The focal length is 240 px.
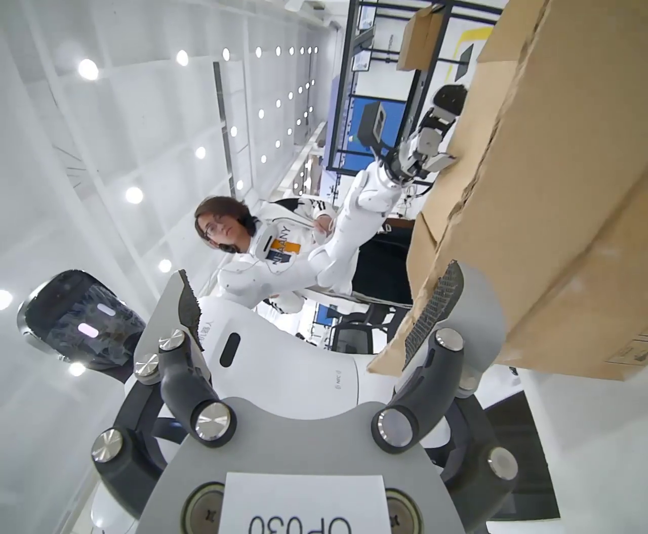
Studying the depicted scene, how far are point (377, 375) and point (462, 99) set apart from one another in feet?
1.680

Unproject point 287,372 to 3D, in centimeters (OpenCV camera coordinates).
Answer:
(-4.1, 22.0, 46.7)

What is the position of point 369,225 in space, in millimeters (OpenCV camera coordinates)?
(155, -87, 622)

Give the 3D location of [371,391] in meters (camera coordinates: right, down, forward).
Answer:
(0.122, 0.255, 0.460)

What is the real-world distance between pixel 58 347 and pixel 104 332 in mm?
75

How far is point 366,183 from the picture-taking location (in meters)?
0.549

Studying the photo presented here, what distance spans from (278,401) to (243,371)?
82 millimetres

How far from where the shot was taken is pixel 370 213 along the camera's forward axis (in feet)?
1.957

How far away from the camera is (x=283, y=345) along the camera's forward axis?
504 millimetres

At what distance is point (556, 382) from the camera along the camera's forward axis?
26.7cm

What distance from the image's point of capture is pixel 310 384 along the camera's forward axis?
46.4 cm

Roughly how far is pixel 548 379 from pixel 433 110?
0.419 metres

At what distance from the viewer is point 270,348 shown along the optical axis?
48.4cm

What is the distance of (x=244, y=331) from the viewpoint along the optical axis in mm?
479

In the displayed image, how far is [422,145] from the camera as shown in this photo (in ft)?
1.257

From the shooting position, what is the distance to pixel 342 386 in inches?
18.28

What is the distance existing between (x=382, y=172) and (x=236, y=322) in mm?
419

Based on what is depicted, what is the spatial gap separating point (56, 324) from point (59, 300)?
0.146 ft
